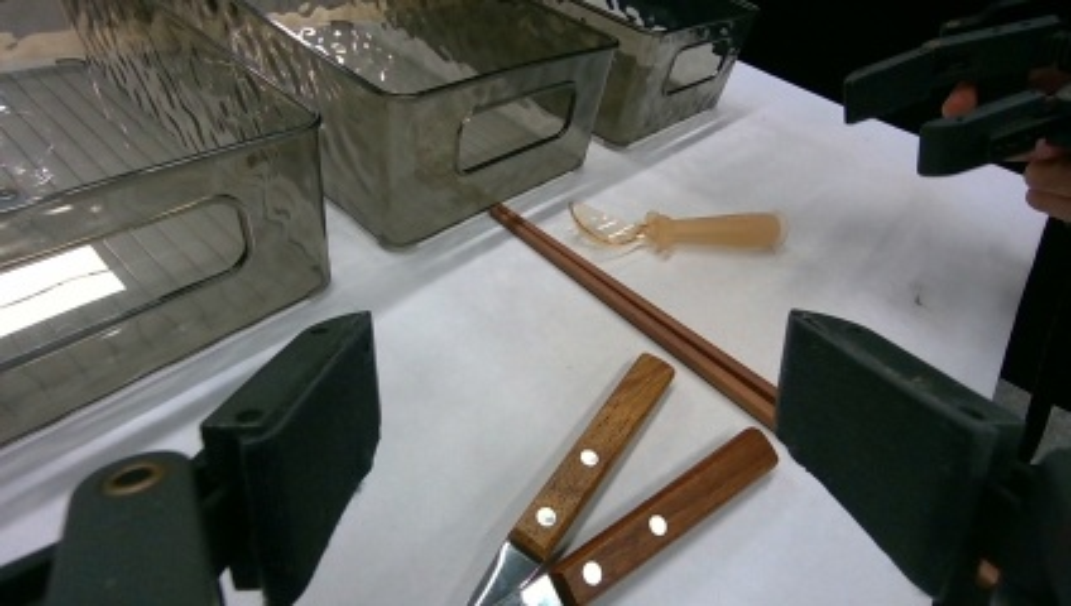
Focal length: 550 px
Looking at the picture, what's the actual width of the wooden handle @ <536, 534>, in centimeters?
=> Approximately 1.3 centimeters.
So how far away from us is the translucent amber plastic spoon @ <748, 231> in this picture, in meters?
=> Looks like 0.300 meters.
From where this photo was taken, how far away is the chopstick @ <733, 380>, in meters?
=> It's 0.232 meters away.
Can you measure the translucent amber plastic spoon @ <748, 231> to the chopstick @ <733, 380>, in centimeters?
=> Around 10.4 centimeters, point to point.
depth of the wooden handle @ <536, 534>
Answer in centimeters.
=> The depth is 16.1 centimeters.
